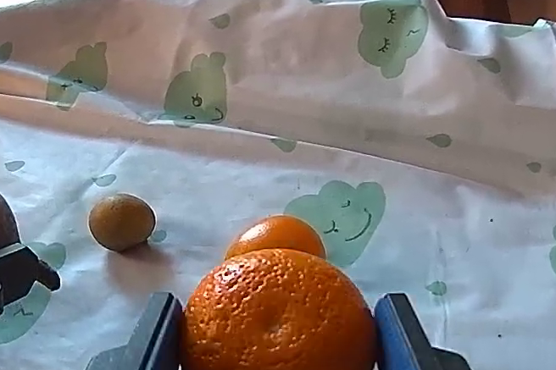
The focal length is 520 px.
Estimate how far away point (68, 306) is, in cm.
19.8
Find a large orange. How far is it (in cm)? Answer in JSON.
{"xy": [275, 339], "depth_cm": 10.3}
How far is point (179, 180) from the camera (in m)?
0.267
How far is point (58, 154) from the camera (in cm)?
28.9
